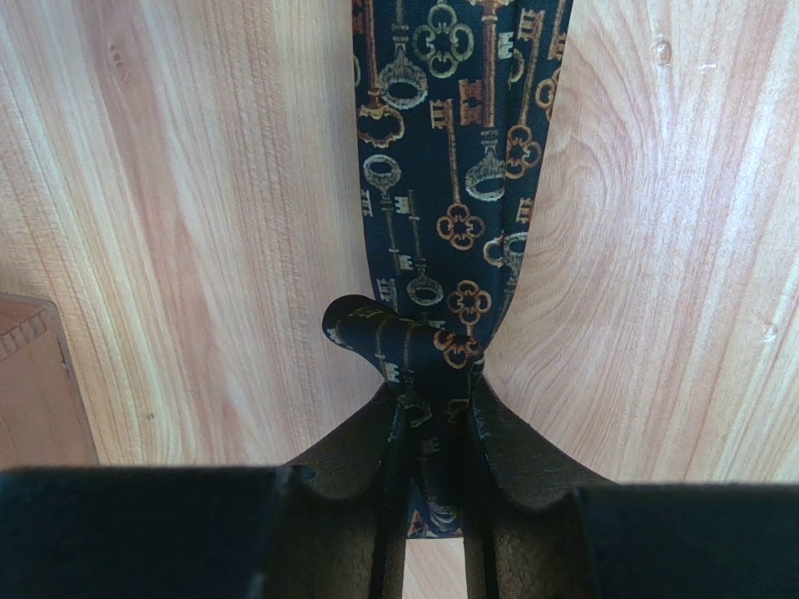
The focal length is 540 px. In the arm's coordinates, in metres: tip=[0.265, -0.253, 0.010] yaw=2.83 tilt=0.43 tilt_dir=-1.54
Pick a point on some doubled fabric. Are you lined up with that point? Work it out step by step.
Doubled fabric: at (457, 56)
Going straight down, the gripper lands at: (438, 373)
Error right in the picture: about 0.005 m
Error up in the picture: about 0.080 m
Picture right, in the arm's axes = (cos(yaw), sin(yaw)) = (cos(2.83), sin(2.83)) = (-0.952, 0.307)
Picture up, in the arm's axes = (-sin(yaw), cos(yaw)) = (-0.307, -0.952)
Move = error right * picture right + error up * picture up = 0.005 * (-0.952, 0.307) + 0.080 * (-0.307, -0.952) = (-0.029, -0.075) m
Goal = tip + move = (0.265, -0.253) + (-0.029, -0.075) = (0.236, -0.328) m
Length of the move = sqrt((-0.029)^2 + (-0.075)^2) = 0.080 m
Lined up (within 0.02 m)? 0.080 >= 0.02, so no
